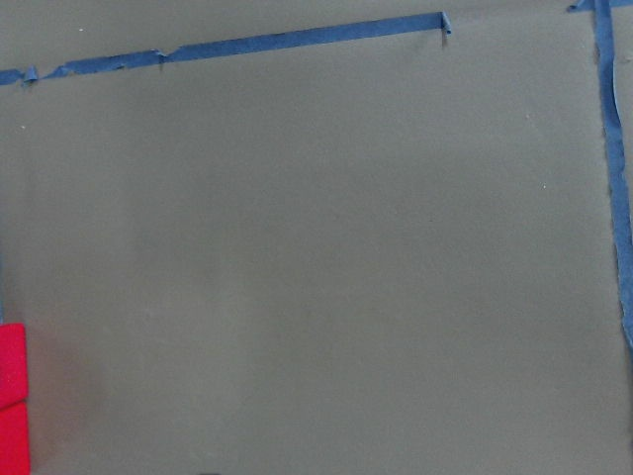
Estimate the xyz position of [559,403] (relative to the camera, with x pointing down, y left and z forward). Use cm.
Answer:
(9.8, -14.1, 26.7)

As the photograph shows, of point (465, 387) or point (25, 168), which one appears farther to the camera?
point (25, 168)

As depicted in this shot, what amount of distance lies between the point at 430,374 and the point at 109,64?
0.946 feet

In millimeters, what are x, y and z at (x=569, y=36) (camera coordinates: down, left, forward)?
(-119, -150, 271)

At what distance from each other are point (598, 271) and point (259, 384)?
21.4 cm

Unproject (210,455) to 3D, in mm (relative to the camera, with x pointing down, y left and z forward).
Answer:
(140, 68, 290)

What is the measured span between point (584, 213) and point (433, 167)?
91mm

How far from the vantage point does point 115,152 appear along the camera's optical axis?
0.30 metres

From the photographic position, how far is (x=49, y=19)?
311mm

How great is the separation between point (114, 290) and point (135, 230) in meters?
0.04

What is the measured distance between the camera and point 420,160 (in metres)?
0.28

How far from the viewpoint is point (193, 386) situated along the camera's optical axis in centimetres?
29.3

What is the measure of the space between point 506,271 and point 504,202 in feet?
0.14

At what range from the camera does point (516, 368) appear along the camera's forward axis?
0.27 meters

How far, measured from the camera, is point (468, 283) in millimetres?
274

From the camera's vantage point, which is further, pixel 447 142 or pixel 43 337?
pixel 43 337

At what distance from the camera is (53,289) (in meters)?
0.31

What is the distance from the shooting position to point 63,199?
0.31 meters

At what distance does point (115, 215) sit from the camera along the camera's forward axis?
0.991ft

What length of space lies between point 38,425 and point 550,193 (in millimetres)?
360

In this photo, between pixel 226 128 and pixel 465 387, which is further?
pixel 226 128
